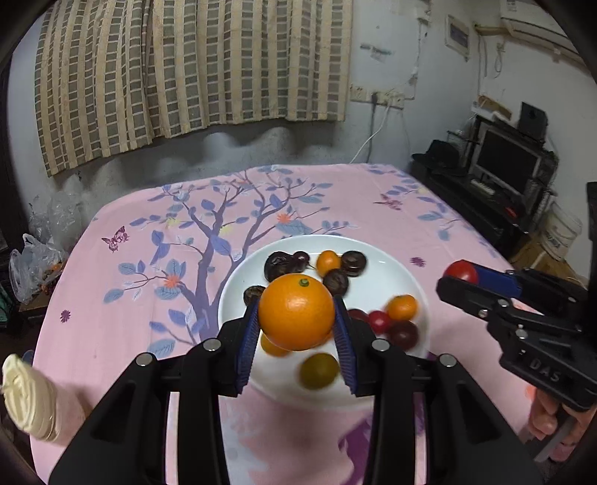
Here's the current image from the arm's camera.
Project the centers of the tomato at pixel (463,270) and the round orange fruit at pixel (297,312) onto the image's horizontal axis. Which end of the resulting interval, left or right, comes from the round orange fruit at pixel (297,312)? left
If the photo were rotated 180 degrees, which side of the tomato at pixel (463,270) would the round orange fruit at pixel (297,312) be on, right or left? right
